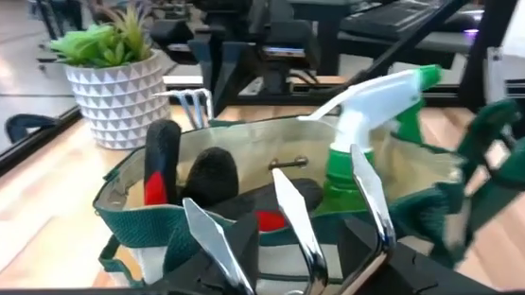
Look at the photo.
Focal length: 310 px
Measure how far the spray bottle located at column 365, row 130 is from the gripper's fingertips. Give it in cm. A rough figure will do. About 11 centimeters
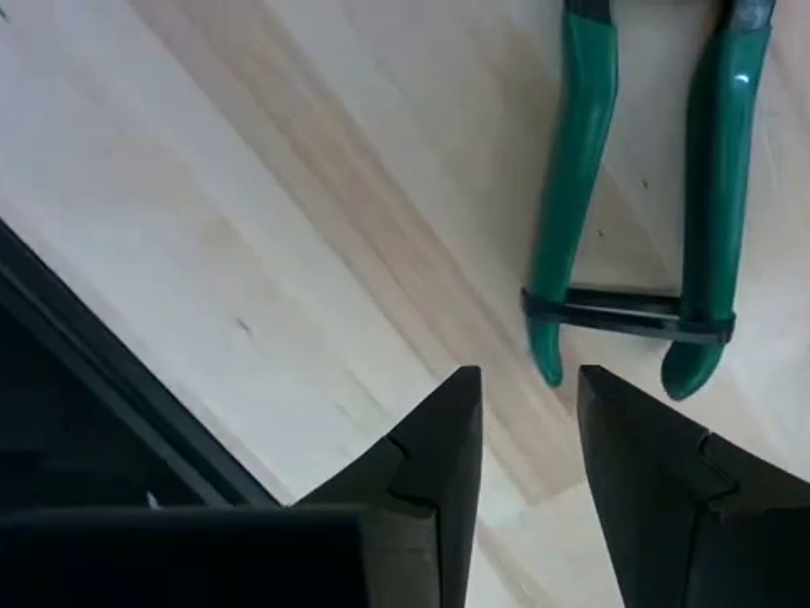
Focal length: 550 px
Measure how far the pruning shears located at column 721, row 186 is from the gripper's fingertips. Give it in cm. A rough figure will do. About 6 centimeters
